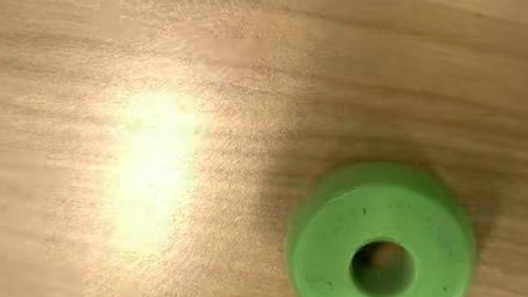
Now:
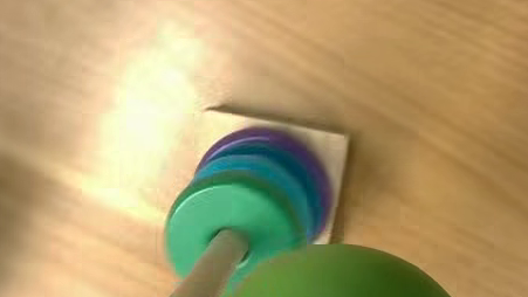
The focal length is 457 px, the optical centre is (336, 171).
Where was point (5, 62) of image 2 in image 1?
out of view
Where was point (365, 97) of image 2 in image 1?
out of view
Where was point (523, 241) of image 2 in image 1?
out of view
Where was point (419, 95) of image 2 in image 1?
out of view
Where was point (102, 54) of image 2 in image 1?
out of view
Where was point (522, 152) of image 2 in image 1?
out of view
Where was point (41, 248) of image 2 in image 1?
out of view
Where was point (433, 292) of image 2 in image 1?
on the gripper
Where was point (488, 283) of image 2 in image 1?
out of view
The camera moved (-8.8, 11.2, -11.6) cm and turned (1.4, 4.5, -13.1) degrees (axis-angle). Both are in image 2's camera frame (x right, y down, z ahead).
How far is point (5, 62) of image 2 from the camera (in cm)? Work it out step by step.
In image 1: out of view, so can't triangulate
Depth ≈ 27.2 cm
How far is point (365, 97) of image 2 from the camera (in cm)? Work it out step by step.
In image 1: out of view, so can't triangulate
Depth ≈ 27.0 cm
